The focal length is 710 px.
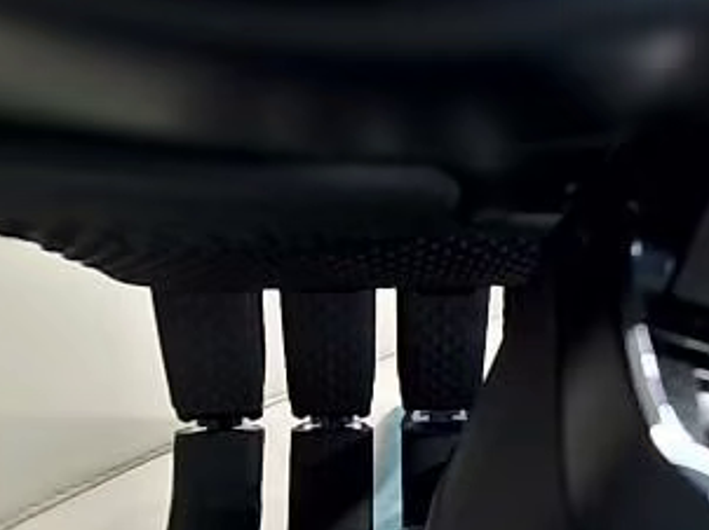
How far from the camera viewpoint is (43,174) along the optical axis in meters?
0.069

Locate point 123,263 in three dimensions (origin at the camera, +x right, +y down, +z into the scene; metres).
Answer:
(-0.027, 0.000, 0.088)

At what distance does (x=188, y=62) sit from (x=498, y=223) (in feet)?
0.105

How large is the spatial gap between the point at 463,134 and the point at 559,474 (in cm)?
3.0

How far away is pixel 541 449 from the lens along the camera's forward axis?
59 mm

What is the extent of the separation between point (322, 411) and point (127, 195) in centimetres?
8.2

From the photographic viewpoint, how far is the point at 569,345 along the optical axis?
6.0 cm

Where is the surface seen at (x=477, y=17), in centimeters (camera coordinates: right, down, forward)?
(0.9, -1.7, 5.2)

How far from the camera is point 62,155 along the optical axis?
6.8cm

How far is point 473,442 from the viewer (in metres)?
0.069

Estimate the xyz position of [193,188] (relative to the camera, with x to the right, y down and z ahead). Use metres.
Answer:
(-0.015, -0.007, 0.069)

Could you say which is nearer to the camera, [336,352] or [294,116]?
[294,116]

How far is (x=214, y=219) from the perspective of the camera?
2.91 inches

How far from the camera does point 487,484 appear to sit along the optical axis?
0.215 feet

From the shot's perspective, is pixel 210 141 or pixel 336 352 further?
pixel 336 352

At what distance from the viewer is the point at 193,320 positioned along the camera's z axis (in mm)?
137

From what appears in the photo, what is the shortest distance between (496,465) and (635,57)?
37 millimetres

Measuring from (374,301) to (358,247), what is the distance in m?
0.051

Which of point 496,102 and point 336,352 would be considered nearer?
point 496,102

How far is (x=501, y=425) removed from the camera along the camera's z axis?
0.214 feet
